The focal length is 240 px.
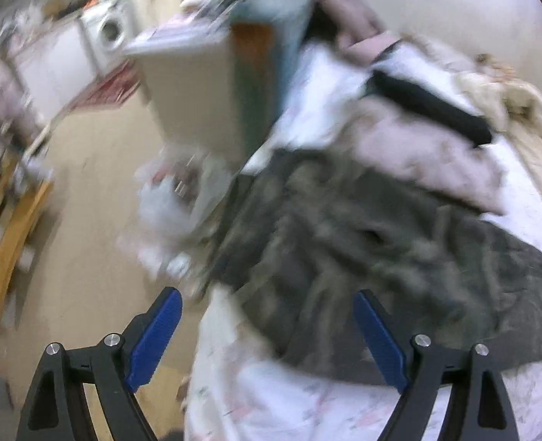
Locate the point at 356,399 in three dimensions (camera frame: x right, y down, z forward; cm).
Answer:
(8.7, 17.9, 17.6)

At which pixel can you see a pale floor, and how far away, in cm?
(85, 196), 87.7 cm

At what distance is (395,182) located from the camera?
0.305 metres

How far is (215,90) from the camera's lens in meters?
0.520

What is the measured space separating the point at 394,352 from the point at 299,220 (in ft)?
0.650

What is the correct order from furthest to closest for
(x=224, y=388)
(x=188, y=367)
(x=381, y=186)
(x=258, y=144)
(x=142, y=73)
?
(x=188, y=367) → (x=142, y=73) → (x=258, y=144) → (x=381, y=186) → (x=224, y=388)

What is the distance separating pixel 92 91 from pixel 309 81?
217.4 centimetres

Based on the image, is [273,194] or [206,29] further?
[206,29]

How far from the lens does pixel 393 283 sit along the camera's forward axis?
0.220 m

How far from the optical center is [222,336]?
0.767 feet

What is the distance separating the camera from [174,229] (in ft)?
2.153

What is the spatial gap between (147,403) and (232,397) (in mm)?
462

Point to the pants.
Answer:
[361,242]

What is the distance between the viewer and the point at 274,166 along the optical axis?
26.6 centimetres

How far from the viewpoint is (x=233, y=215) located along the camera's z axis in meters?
0.261

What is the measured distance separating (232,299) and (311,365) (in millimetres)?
101

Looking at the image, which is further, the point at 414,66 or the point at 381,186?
the point at 414,66

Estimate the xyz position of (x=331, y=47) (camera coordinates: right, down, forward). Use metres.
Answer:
(0.202, -0.574, 0.610)

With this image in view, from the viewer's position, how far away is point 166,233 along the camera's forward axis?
2.199 ft

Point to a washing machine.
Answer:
(112, 31)
